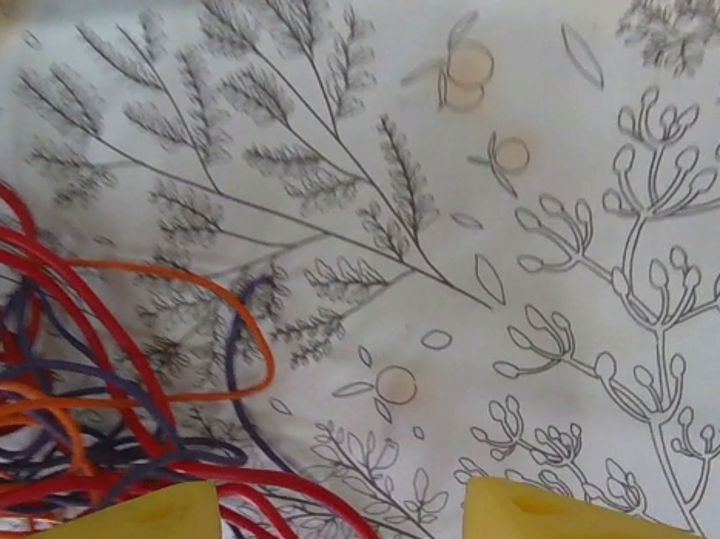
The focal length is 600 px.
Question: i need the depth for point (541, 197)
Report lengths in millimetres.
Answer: Approx. 124 mm

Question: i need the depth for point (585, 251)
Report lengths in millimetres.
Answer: Approx. 124 mm

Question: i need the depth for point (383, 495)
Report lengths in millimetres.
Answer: Approx. 138 mm

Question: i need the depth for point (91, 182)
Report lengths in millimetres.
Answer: Approx. 142 mm

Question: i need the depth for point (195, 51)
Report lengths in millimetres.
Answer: Approx. 134 mm

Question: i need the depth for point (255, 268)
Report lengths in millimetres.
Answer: Approx. 137 mm

